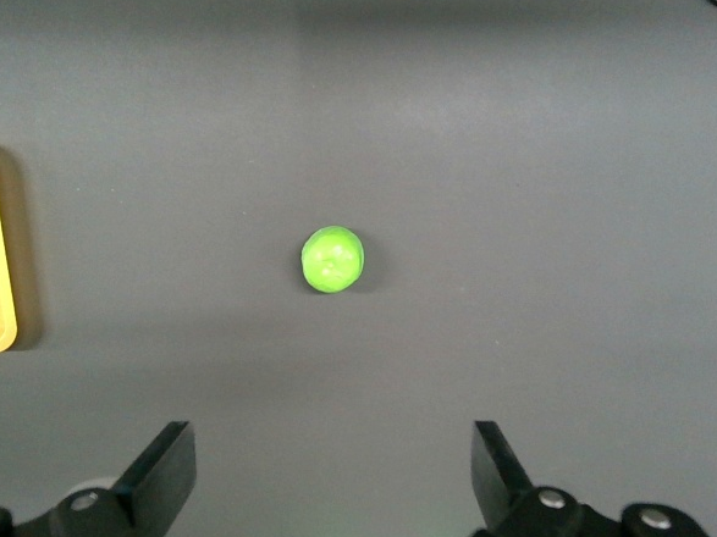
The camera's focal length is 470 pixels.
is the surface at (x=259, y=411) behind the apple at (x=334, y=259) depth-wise yes
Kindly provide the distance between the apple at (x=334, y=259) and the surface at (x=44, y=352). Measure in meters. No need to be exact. 0.42 meters
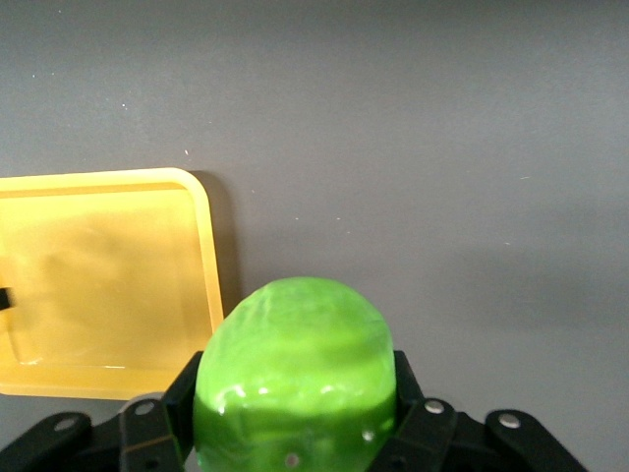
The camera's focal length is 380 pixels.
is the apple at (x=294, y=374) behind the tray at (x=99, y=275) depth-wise no
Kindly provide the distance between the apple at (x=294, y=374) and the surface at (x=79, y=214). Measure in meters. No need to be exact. 0.40 meters
